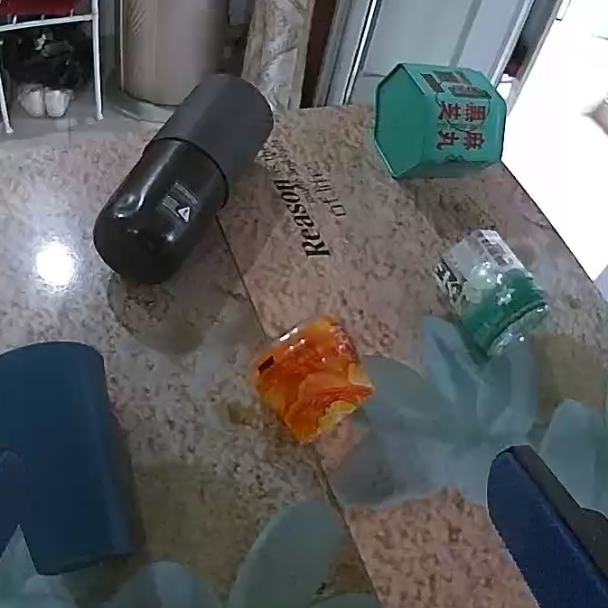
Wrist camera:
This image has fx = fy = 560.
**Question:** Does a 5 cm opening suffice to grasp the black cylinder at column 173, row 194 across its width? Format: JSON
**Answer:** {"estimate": false}

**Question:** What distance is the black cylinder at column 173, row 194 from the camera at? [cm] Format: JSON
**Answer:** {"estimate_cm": 35.7}

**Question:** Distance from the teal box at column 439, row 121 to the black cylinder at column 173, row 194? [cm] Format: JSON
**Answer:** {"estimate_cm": 23.3}

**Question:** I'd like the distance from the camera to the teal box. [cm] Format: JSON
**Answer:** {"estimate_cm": 43.4}

